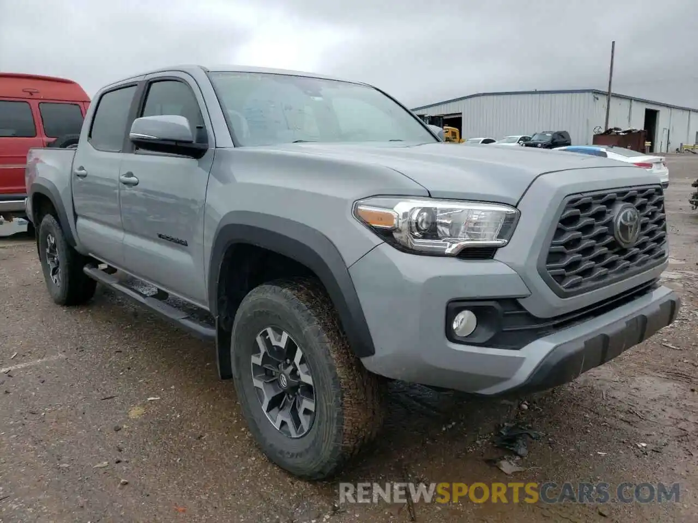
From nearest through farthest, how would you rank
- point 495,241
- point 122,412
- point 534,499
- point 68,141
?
point 495,241
point 534,499
point 122,412
point 68,141

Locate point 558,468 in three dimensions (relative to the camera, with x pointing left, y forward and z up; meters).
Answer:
(-0.97, 2.61, -0.96)

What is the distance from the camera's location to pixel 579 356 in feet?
6.61

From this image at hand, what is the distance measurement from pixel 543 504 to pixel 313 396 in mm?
1067

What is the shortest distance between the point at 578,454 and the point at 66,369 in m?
3.21

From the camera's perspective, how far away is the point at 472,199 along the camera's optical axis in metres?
1.99

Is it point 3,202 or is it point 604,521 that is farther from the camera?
point 3,202

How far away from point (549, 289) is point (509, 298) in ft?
0.53

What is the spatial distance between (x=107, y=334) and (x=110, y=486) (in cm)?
220

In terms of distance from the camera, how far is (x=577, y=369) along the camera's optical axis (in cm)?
202

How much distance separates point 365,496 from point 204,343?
2225 millimetres

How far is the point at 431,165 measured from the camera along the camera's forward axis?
7.31ft

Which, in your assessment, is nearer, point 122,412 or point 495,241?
point 495,241

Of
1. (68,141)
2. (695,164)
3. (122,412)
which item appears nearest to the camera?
(122,412)

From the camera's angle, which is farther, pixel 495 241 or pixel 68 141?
pixel 68 141

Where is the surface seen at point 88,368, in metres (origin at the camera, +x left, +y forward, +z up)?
(1.78, 3.82, -0.73)

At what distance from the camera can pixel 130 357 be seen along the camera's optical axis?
158 inches

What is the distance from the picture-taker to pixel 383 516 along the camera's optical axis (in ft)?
7.55

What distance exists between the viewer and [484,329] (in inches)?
78.5

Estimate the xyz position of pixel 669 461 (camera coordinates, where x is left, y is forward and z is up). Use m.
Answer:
(-1.50, 2.63, -0.94)

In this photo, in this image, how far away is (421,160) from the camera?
7.55ft

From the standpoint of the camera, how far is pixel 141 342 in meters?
4.30

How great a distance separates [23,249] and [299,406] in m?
7.64
